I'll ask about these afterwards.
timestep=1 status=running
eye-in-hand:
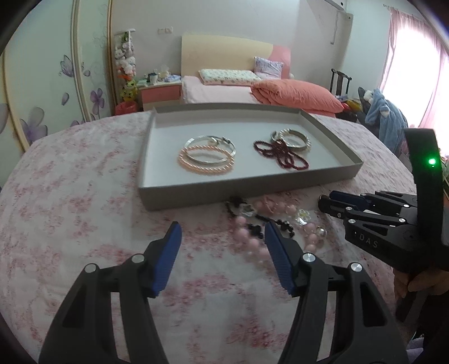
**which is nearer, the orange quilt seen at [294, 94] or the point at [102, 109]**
the orange quilt seen at [294, 94]

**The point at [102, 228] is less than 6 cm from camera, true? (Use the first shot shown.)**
no

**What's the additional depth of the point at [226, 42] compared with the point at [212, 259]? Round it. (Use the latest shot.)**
144 cm

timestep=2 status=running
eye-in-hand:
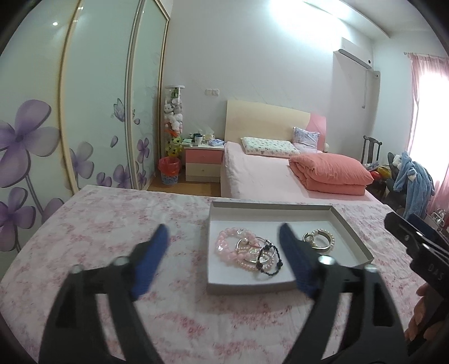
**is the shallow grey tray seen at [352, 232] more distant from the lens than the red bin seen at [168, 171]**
no

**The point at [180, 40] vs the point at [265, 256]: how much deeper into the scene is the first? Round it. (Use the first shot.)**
133 cm

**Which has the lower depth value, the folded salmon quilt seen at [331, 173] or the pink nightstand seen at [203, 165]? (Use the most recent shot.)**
the folded salmon quilt

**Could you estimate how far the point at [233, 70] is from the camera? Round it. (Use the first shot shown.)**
177 cm

